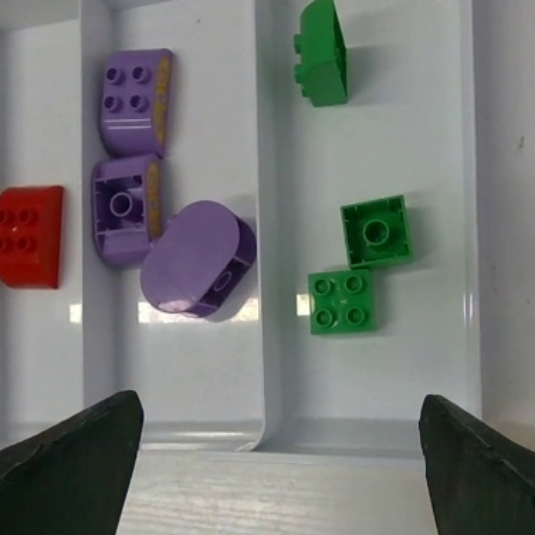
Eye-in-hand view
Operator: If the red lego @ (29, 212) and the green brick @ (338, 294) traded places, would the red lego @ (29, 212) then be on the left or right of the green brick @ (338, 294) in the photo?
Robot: Right.
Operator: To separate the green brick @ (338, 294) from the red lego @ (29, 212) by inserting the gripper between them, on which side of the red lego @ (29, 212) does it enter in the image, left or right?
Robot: Right.
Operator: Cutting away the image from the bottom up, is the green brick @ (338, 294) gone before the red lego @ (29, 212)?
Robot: Yes.
